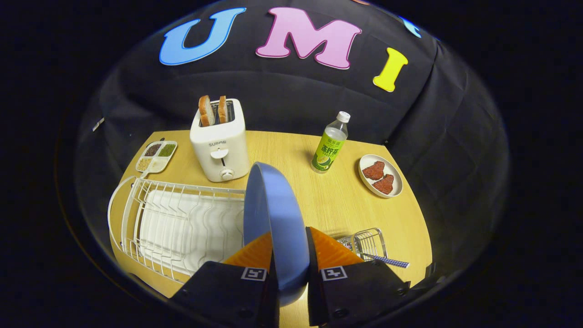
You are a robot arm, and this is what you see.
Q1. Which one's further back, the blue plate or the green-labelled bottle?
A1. the green-labelled bottle

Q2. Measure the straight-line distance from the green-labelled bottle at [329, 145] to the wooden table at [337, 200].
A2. 16.9 centimetres

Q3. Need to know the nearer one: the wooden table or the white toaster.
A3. the white toaster

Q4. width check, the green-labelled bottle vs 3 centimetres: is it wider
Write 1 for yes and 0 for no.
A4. 1

